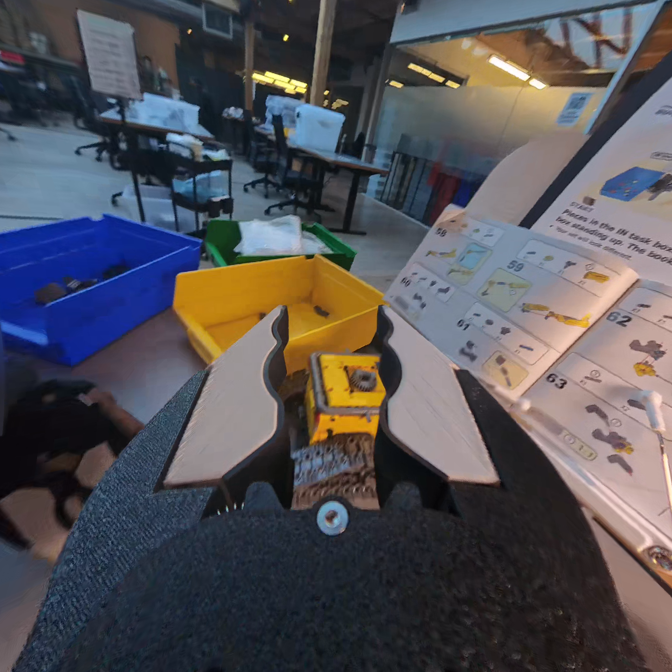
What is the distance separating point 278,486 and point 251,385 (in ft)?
0.743

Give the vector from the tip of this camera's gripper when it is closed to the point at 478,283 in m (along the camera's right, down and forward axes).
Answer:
(0.131, -0.034, 0.107)

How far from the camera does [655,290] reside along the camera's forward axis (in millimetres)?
187

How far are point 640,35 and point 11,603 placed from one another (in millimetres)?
4865

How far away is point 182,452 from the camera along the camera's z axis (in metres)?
0.067

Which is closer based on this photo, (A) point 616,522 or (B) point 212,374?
(B) point 212,374

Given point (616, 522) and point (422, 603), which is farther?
point (616, 522)

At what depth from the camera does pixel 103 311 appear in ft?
1.269

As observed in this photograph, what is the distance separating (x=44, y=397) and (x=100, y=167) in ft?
16.316

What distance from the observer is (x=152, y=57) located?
4.840m

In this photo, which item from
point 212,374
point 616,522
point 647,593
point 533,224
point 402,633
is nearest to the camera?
point 402,633

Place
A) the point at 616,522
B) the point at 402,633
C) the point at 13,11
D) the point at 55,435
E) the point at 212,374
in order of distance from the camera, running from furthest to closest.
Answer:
the point at 13,11 → the point at 55,435 → the point at 616,522 → the point at 212,374 → the point at 402,633

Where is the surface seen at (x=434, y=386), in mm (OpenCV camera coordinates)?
(30, 15, 86)

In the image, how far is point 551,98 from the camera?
3.265m

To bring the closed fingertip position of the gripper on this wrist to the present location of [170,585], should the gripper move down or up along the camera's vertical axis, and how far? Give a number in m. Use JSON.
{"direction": "down", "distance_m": 0.053}

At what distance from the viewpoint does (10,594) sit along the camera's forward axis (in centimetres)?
20.8

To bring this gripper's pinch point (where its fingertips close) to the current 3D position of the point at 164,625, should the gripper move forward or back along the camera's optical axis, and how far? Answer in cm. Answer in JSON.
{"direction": "back", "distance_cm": 11.3}

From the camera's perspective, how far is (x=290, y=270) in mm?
561

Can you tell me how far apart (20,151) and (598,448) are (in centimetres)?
577.0

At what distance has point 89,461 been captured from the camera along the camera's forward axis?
0.220 metres

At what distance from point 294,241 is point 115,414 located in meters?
0.493

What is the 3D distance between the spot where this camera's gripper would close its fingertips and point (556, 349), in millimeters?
179

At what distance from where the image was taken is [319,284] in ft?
1.998

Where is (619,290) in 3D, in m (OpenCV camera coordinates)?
(0.198, -0.032, 0.196)

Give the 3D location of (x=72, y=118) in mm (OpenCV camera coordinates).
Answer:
(-4369, -3598, 4671)

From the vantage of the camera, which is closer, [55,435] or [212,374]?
[212,374]

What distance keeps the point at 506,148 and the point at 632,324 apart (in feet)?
15.623
